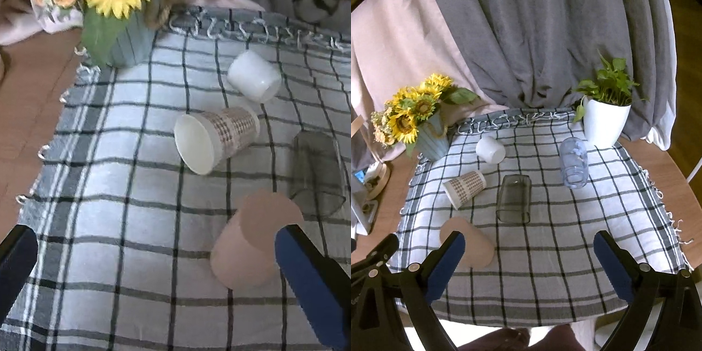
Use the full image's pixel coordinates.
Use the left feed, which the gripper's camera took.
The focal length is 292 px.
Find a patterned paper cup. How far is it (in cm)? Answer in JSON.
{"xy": [217, 136], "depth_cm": 31.3}
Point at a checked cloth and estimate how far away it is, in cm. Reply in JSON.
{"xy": [113, 249], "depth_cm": 30.3}
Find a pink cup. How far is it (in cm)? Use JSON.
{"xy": [249, 240], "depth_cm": 20.1}
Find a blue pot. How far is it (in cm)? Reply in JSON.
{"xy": [133, 42], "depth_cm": 45.3}
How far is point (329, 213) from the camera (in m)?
0.31
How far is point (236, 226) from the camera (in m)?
0.22
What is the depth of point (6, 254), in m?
0.08
